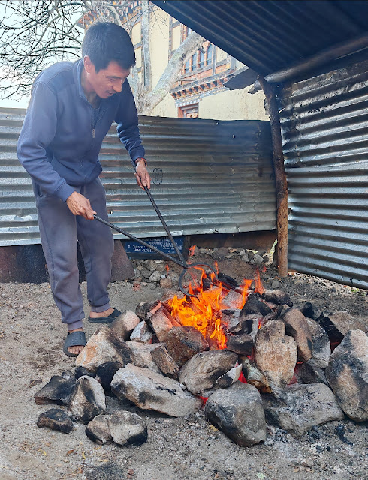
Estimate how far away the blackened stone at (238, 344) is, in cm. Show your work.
Endpoints: (226, 344), (254, 344)
Physical size ≈ 17.6 cm
Size in pixels = 254 − 226 = 28 px
Focal length ≈ 390 px
Depth = focal length × physical size ÷ size in pixels = 390 × 17.6 ÷ 28 = 245.1 cm
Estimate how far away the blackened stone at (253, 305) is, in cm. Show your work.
Endpoints: (241, 311), (271, 311)
Physical size ≈ 23.7 cm
Size in pixels = 271 − 241 = 30 px
Depth = focal length × physical size ÷ size in pixels = 390 × 23.7 ÷ 30 = 308.1 cm
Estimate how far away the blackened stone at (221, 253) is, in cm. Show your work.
Endpoints: (211, 253), (228, 253)
Physical size ≈ 25.1 cm
Size in pixels = 228 − 211 = 17 px
Depth = focal length × physical size ÷ size in pixels = 390 × 25.1 ÷ 17 = 575.8 cm
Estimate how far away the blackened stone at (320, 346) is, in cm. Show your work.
Endpoints: (315, 320), (320, 368)
Physical size ≈ 32.5 cm
Size in pixels = √((320 − 315)² + (368 − 320)²) = 48 px
Depth = focal length × physical size ÷ size in pixels = 390 × 32.5 ÷ 48 = 264.1 cm
